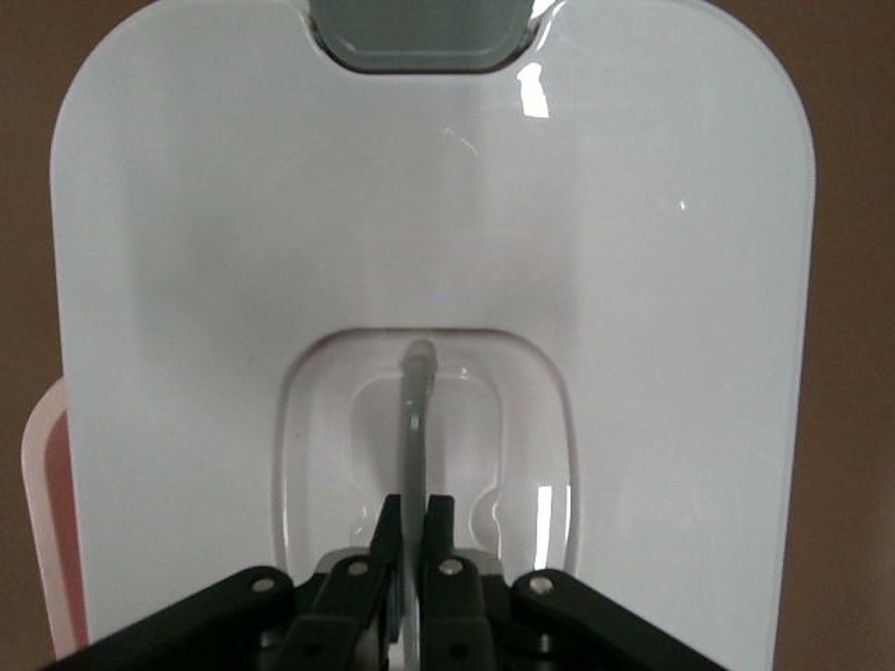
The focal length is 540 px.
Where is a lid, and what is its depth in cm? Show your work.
Pixel: (251, 266)
Edge pixels: (59, 305), (802, 339)
Size in pixels = sqrt((802 - 59)^2 + (339 - 305)^2) = 744 px
Real size: about 23.1 cm
Depth = focal length * real size / size in pixels = 540 * 23.1 / 744 = 16.8 cm
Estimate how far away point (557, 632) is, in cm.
10.0
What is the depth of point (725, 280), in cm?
16.3
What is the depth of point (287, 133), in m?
0.159
